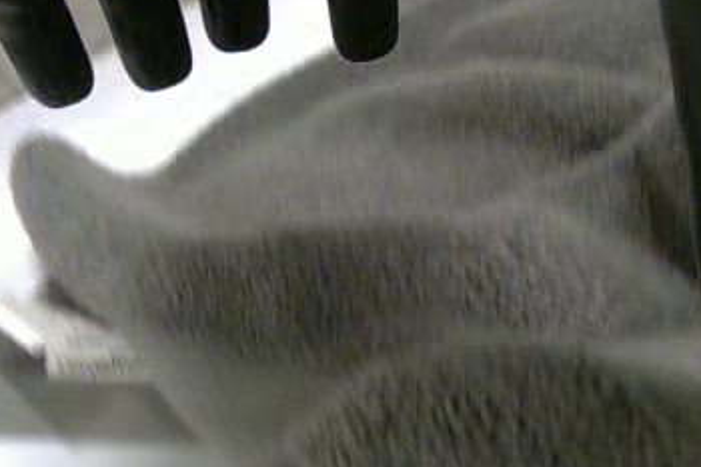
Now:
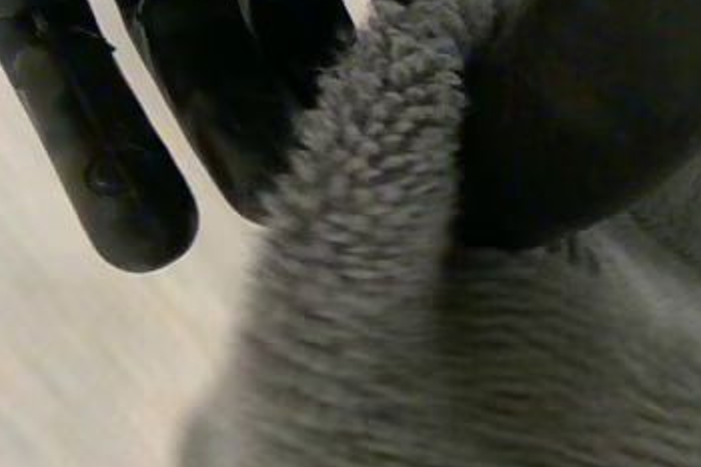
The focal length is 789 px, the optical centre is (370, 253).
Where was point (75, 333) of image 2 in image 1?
out of view
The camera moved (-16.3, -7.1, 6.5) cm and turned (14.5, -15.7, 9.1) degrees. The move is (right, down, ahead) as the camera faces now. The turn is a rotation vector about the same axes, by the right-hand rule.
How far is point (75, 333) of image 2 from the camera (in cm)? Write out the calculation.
In image 1: out of view, so can't triangulate
Depth by eye ≈ 51.8 cm
